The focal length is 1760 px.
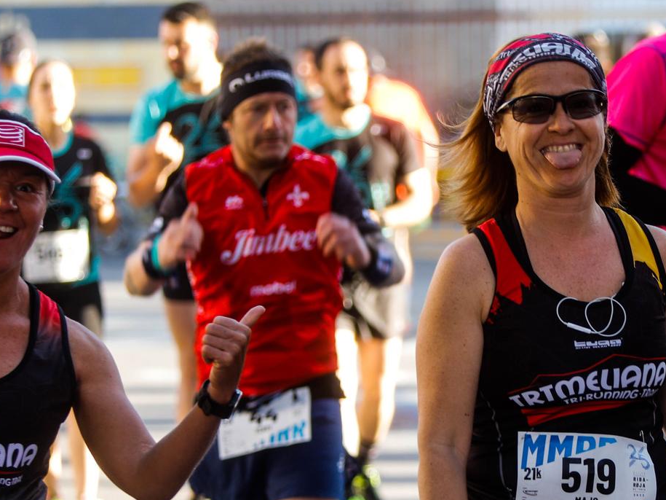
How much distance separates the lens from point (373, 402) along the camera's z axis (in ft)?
28.5

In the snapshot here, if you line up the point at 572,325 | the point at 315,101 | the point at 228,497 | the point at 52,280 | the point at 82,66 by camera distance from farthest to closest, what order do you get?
the point at 82,66
the point at 315,101
the point at 52,280
the point at 228,497
the point at 572,325

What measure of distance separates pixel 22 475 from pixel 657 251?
1398 mm

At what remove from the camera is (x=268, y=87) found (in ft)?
18.3

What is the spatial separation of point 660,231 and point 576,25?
2376cm

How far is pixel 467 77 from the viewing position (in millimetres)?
27788

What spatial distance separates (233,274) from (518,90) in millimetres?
2177

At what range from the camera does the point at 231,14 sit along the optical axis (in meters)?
28.4

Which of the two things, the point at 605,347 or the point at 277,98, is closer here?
the point at 605,347

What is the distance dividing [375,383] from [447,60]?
19.3m

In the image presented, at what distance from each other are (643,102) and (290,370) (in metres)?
1.37

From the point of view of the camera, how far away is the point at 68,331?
385cm

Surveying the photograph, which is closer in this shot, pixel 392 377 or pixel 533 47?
pixel 533 47

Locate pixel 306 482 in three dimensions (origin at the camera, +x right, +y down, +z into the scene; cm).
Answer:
(-8, 71, 540)

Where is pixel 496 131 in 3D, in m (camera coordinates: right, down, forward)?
(0.34, -0.25, 3.67)

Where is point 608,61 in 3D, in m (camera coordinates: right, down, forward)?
(2.51, -1.72, 15.99)

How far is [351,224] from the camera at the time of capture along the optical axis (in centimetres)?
565

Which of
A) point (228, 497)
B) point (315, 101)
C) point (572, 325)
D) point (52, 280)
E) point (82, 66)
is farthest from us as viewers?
point (82, 66)

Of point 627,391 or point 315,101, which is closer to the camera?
point 627,391

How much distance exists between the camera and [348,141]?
28.5ft

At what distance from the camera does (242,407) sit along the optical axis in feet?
18.0

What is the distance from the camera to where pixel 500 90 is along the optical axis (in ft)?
11.8

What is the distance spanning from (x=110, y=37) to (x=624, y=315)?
25831mm
